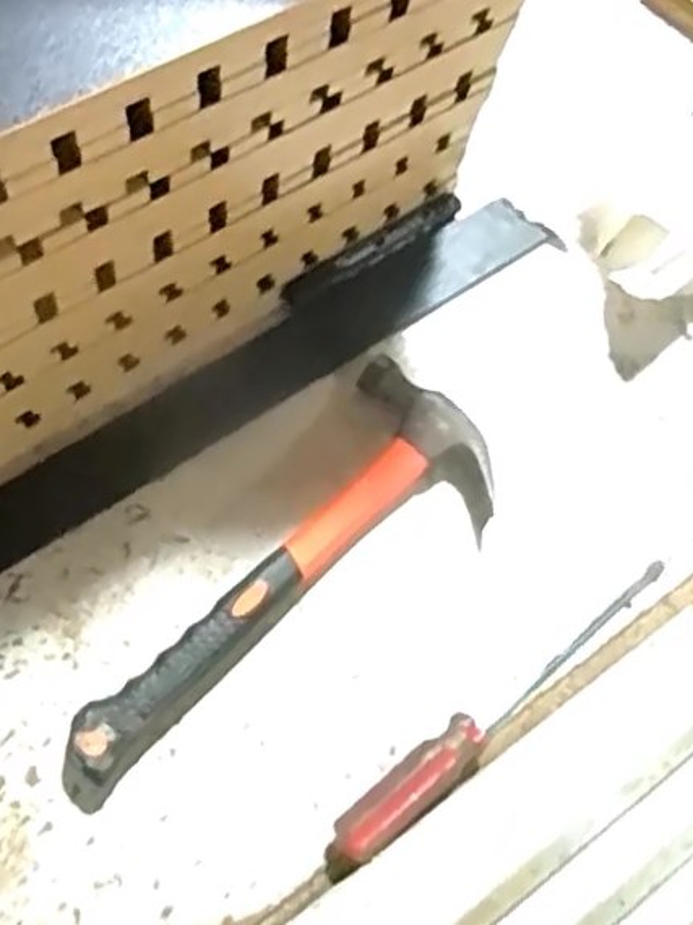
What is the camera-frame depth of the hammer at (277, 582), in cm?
46.1
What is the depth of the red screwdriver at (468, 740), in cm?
44.7
